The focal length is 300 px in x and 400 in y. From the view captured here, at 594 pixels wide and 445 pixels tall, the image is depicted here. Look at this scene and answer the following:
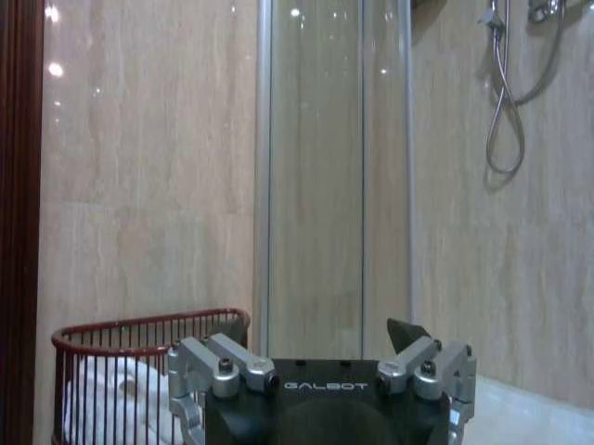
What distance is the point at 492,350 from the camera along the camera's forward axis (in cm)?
111.5

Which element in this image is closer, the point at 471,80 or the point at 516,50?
the point at 516,50

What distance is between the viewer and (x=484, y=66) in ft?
4.05

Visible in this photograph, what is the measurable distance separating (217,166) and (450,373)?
81.9 cm

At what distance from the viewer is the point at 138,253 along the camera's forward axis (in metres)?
0.75

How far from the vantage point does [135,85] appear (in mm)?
747

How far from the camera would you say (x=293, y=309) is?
0.81 meters

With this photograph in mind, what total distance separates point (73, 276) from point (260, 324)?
0.47m

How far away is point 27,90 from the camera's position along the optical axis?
616 millimetres

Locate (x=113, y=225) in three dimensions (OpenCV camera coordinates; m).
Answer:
(-0.454, 0.000, 0.716)

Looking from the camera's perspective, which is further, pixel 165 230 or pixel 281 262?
pixel 281 262

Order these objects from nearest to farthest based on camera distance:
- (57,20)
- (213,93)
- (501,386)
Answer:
1. (57,20)
2. (213,93)
3. (501,386)

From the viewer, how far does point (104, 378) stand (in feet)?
1.74

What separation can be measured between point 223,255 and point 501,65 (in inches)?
46.81

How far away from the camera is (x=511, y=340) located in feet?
3.52

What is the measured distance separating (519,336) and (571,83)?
676 millimetres

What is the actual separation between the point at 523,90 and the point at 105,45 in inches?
53.76

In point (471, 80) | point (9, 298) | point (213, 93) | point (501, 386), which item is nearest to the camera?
point (9, 298)

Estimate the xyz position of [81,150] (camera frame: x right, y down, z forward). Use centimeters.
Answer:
(-50.8, -12.9, 68.1)

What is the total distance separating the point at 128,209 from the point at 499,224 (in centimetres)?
124.0

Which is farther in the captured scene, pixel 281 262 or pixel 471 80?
pixel 471 80

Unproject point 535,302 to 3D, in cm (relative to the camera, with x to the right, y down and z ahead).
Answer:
(80.2, 20.0, 103.7)

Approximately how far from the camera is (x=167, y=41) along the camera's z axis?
794 mm
